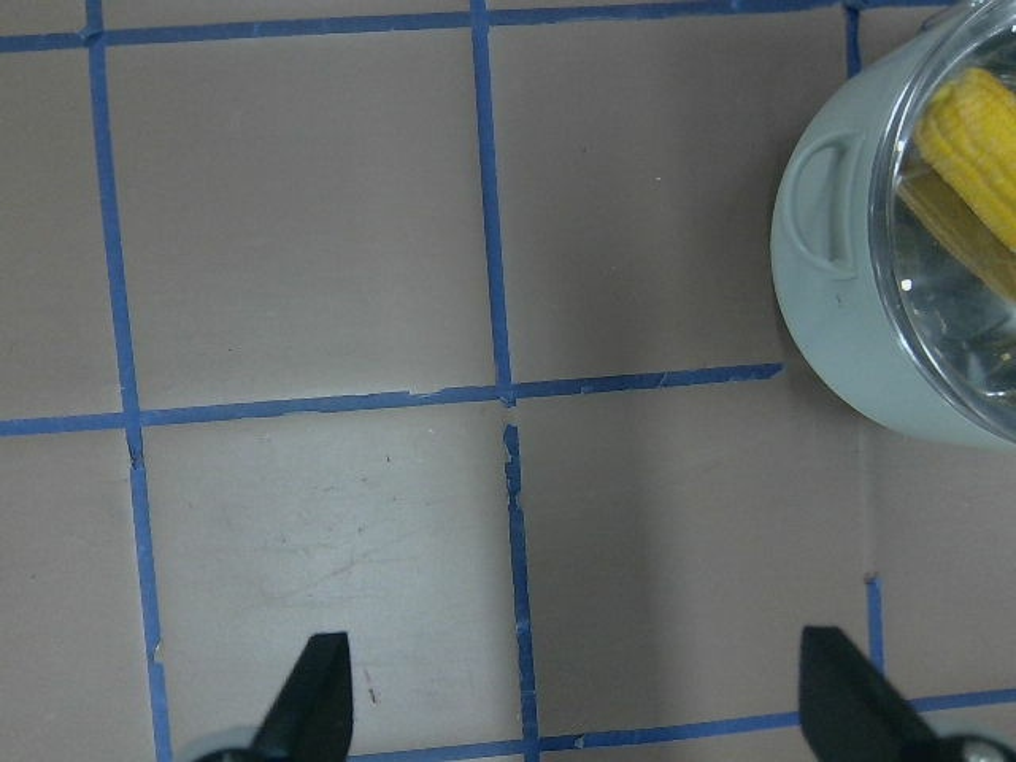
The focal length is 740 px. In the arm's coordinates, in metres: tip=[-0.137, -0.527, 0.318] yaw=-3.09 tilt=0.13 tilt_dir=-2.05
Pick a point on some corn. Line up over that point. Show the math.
Corn: pixel (964, 135)
Going straight down, the gripper lands at: (505, 470)
Offset right in the image ≈ 0.246 m
Offset up in the image ≈ 0.185 m
Image right, in the arm's axes = (cos(yaw), sin(yaw)) = (cos(-3.09), sin(-3.09)) = (-0.999, -0.052)
Image up, in the arm's axes = (-sin(yaw), cos(yaw)) = (0.052, -0.999)
Move = offset right × image right + offset up × image up = 0.246 × (-0.999, -0.052) + 0.185 × (0.052, -0.999) = (-0.236, -0.198) m
Goal = tip + move = (-0.137, -0.527) + (-0.236, -0.198) = (-0.373, -0.725) m
Distance to move = √((-0.236)² + (-0.198)²) = 0.308 m
Lined up before the move (within 0.02 m)? 0.308 ≥ 0.02, so no
